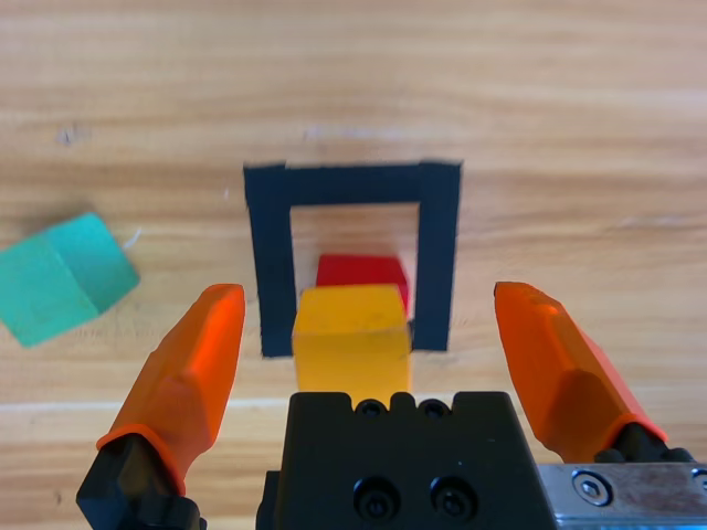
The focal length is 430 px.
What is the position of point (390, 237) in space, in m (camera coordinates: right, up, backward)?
(0.019, 0.018, -0.216)

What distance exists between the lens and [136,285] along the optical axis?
216 millimetres

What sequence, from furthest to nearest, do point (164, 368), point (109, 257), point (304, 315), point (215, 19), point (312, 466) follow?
point (109, 257) > point (215, 19) > point (304, 315) > point (164, 368) > point (312, 466)

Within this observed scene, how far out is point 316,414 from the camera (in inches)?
3.07

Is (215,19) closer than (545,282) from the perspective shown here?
Yes

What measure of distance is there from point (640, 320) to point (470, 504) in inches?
8.69

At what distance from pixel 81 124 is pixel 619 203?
258mm

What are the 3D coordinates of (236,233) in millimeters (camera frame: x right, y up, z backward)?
(-57, 20, -213)

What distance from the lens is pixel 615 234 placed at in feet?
0.716

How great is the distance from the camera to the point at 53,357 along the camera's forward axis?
0.770ft

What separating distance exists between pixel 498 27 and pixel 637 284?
0.149 meters

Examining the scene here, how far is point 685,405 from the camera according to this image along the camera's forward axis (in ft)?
0.843

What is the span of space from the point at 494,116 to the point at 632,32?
0.218 feet

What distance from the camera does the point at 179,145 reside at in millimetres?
198

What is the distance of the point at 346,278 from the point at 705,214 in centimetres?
18.4

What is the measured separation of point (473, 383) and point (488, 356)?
0.75 inches

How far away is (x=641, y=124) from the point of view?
20.0 cm

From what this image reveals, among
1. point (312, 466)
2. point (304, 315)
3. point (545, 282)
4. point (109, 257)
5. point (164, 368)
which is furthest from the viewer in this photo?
point (545, 282)

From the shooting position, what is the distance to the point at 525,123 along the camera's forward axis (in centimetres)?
19.8

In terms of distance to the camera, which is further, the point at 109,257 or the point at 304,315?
the point at 109,257

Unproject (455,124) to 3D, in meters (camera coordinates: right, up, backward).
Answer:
(0.047, 0.069, -0.198)

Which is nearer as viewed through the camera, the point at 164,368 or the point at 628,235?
the point at 164,368

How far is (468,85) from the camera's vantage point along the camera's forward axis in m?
0.192
